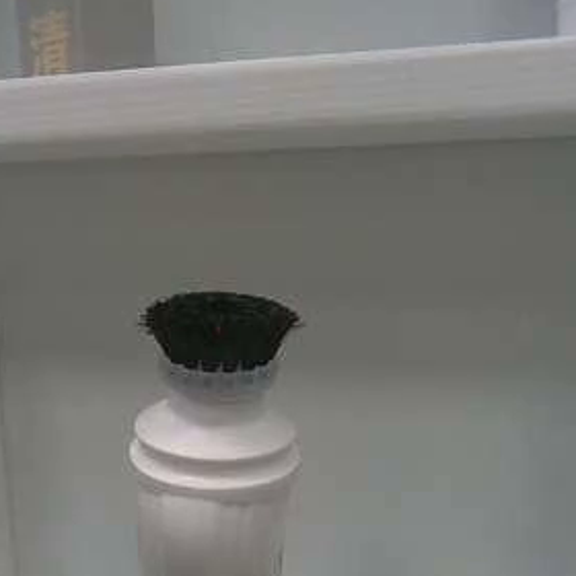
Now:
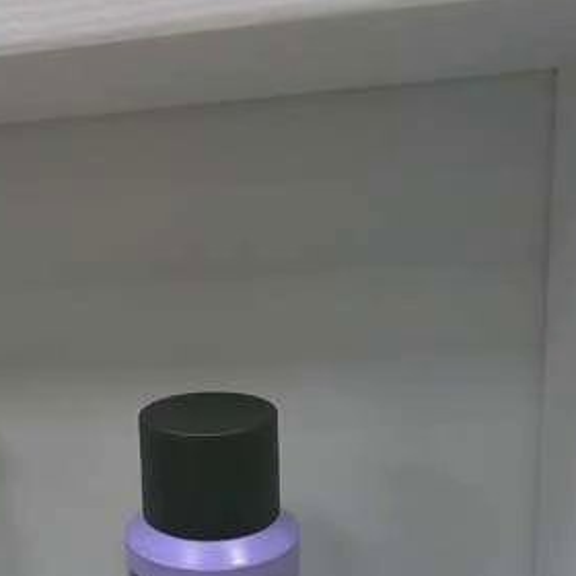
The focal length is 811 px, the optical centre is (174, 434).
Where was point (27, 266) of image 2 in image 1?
[234, 273]
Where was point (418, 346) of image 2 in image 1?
[574, 358]
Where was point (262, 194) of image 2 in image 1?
[448, 223]
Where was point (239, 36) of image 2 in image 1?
[495, 118]
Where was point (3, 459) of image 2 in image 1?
hidden
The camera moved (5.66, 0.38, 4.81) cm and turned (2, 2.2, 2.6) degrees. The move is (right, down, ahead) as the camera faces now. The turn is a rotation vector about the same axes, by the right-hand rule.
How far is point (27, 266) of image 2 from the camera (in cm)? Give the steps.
In image 1: (234, 273)
Lens distortion: small
Without the rotation = (234, 273) rotated by (-2, -2.2, -2.6) degrees = (196, 301)
Parallax in x = 196 - 27 = 169 px
Pixels from centre = 196 - 174 = 22 px
Depth = (focal length * move right - pixels from centre * move ahead) / parallax = (811 * 5.66 - 22 * 4.81) / 169 = (4590.26 - 105.82) / 169 = 4484.44 / 169 = 26.5 cm
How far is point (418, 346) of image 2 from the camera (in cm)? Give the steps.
In image 1: (574, 358)
Lens distortion: small
Without the rotation = (574, 358) rotated by (-2, -2.2, -2.6) degrees = (532, 371)
Parallax in x = 532 - 418 = 114 px
Pixels from centre = 532 - 174 = 358 px
Depth = (focal length * move right - pixels from centre * move ahead) / parallax = (811 * 5.66 - 358 * 4.81) / 114 = (4590.26 - 1721.98) / 114 = 2868.28 / 114 = 25.2 cm
